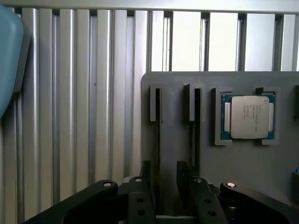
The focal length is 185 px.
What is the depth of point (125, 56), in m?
0.201
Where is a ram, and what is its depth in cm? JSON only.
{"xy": [157, 140], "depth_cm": 18.9}
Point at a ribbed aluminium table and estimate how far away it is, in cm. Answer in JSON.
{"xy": [70, 116], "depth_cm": 20.2}
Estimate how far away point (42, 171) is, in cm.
20.3
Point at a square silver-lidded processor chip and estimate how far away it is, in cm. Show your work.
Location: (248, 116)
Opposite edges: (249, 138), (250, 96)
Apparent span = √((250 - 249)² + (138 - 96)²) = 42 px
True span ≈ 4.2 cm
Distance from the camera = focal length · true span / apparent span = 185 · 4.2 / 42 = 18.5 cm
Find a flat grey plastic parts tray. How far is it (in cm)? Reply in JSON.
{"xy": [174, 135], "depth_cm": 19.5}
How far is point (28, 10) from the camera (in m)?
0.196
